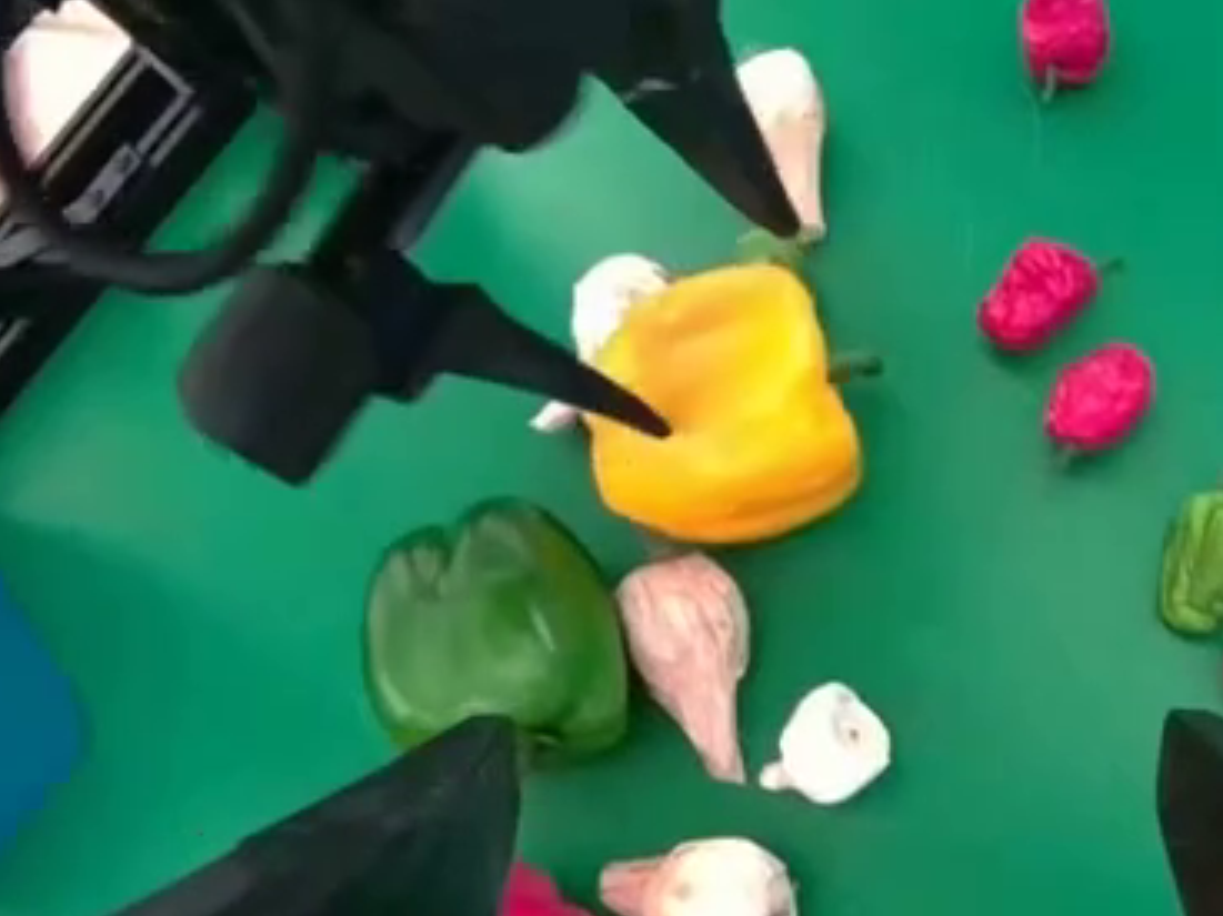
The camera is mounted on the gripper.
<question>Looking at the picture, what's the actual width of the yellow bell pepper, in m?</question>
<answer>approx. 0.071m</answer>
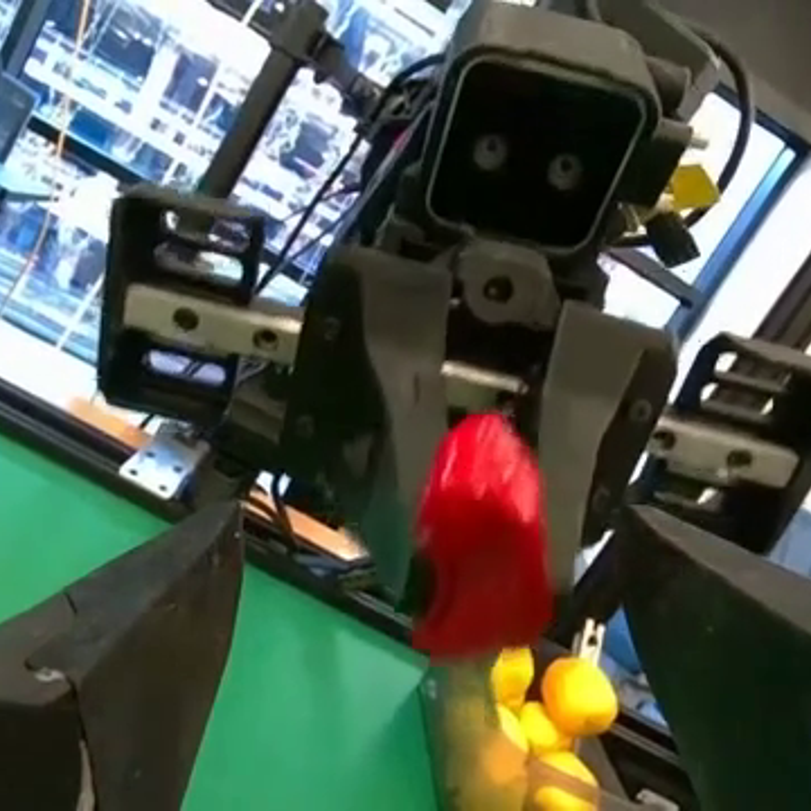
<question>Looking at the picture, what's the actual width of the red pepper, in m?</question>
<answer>approx. 0.018m</answer>
